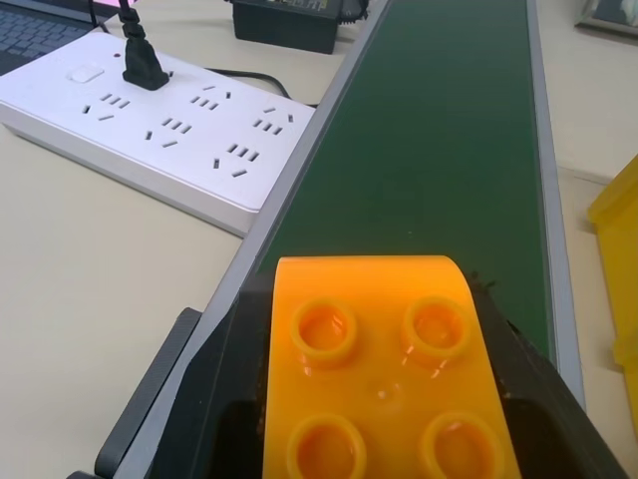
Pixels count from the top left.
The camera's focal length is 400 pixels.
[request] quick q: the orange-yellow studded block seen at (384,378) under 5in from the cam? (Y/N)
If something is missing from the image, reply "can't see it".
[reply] Y
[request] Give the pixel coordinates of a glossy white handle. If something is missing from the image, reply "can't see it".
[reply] can't see it
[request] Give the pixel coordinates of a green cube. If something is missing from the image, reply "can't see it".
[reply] can't see it
